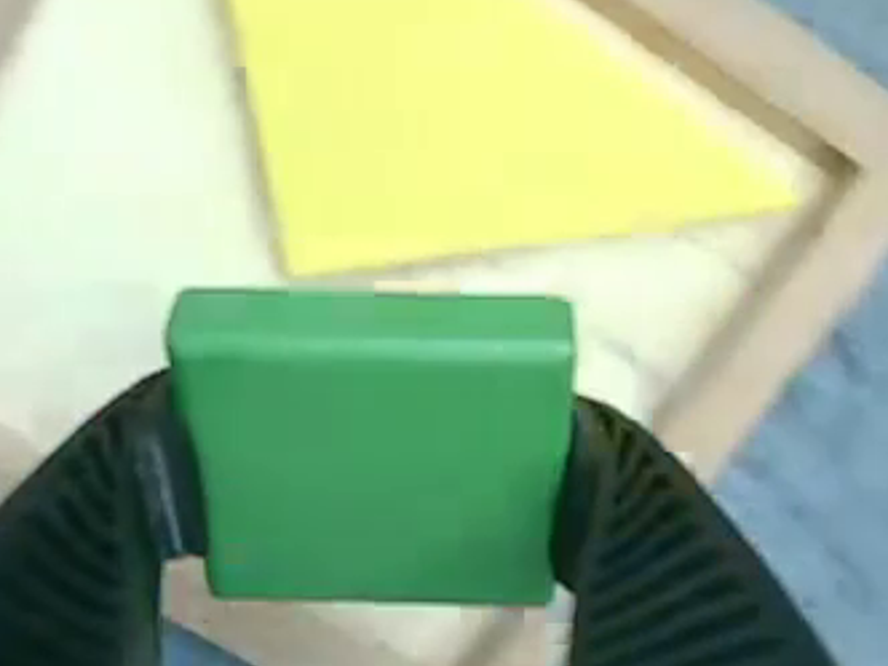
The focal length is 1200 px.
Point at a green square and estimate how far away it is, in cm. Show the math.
Location: (383, 434)
Edge pixels: (193, 441), (565, 452)
Size in pixels = √((565 − 193)² + (452 − 441)²) = 372 px
Physical size ≈ 3.6 cm
Depth = focal length × physical size ÷ size in pixels = 1200 × 3.6 ÷ 372 = 11.6 cm
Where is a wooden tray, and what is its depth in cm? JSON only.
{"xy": [14, 234], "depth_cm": 17.1}
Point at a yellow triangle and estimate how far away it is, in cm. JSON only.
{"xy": [442, 113], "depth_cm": 15.6}
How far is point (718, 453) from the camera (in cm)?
17.0
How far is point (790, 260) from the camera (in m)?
0.165
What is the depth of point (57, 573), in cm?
9.3
